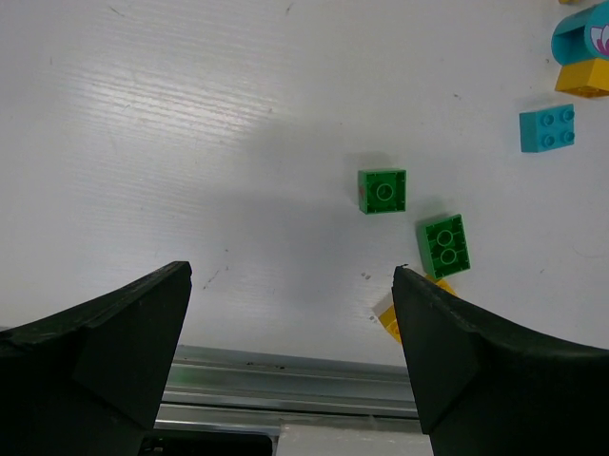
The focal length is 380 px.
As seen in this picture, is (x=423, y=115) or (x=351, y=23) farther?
(x=423, y=115)

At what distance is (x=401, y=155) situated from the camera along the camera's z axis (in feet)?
0.974

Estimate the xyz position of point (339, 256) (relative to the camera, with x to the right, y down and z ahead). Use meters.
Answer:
(0.029, 0.021, 0.312)

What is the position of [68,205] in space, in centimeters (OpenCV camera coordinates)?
(-17.6, -1.9, 27.7)

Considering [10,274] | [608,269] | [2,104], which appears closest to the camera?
[2,104]

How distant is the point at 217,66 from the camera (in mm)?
266

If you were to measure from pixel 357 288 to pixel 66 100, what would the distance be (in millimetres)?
262

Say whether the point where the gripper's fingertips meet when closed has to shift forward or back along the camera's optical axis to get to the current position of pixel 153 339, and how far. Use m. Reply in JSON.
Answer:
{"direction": "back", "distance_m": 0.035}

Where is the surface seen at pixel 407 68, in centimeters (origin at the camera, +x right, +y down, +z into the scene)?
(7.8, -12.3, 28.1)

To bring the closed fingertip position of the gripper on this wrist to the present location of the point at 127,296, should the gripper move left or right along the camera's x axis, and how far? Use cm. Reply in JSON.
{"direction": "left", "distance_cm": 4.3}

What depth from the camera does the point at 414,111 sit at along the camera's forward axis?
290 mm

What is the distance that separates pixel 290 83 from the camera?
0.900 ft

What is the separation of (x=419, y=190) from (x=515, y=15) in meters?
0.149

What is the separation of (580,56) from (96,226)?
0.386 metres

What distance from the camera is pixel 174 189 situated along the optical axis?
0.283m

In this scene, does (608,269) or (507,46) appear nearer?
(507,46)

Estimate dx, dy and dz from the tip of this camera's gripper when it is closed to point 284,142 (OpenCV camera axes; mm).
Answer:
(-9, -84, 135)

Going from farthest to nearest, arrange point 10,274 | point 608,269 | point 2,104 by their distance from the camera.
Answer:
point 608,269
point 10,274
point 2,104

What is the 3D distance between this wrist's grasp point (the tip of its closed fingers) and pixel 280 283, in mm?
165

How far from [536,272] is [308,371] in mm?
226

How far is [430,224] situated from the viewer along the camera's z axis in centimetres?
28.9

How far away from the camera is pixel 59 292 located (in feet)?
0.957

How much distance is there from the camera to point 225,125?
27.6 cm

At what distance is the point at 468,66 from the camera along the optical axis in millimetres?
286

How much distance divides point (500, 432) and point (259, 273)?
0.248m

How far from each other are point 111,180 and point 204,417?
222mm
